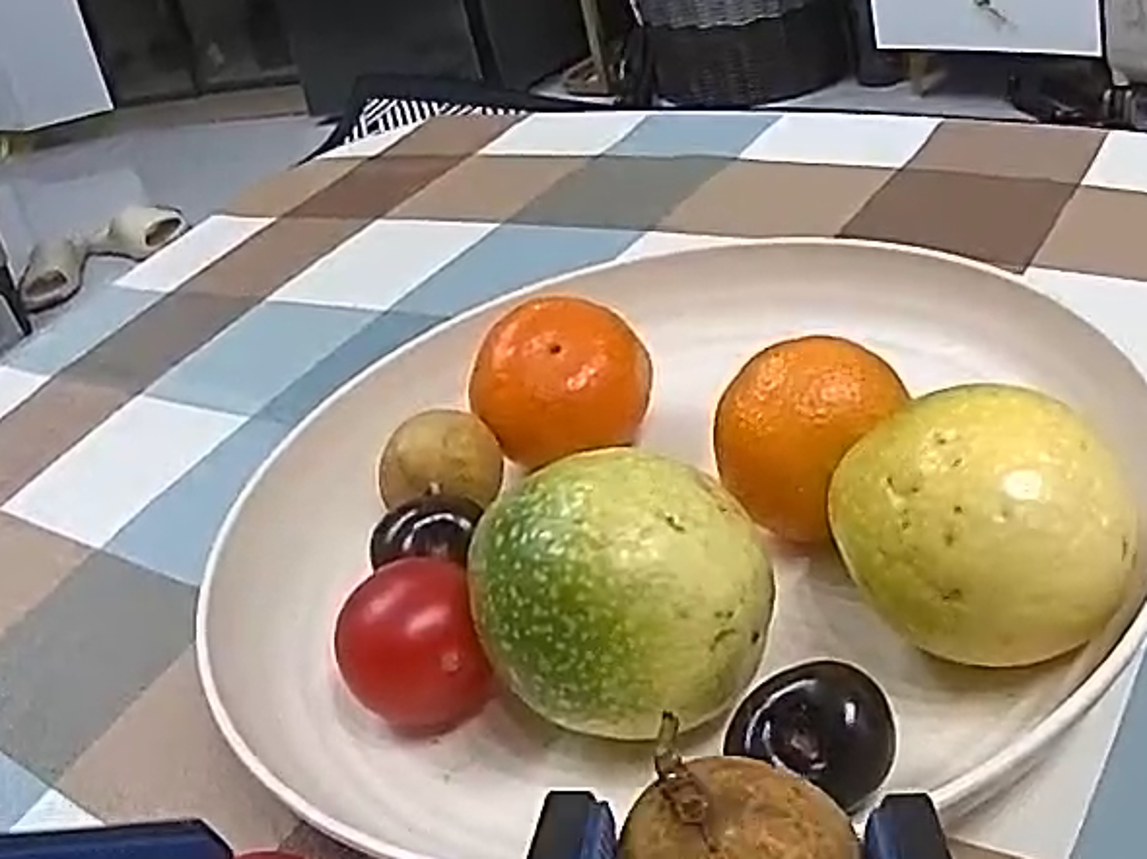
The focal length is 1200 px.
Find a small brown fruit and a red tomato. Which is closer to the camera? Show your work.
Small brown fruit: pixel (436, 451), depth ≈ 27.6 cm
Red tomato: pixel (403, 636), depth ≈ 22.5 cm
Comparison: 22.5 < 27.6
Answer: red tomato
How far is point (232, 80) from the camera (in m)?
2.651
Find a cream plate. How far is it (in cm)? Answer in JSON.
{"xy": [446, 811], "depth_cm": 22.3}
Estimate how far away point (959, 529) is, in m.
0.200
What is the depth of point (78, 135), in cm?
308.1
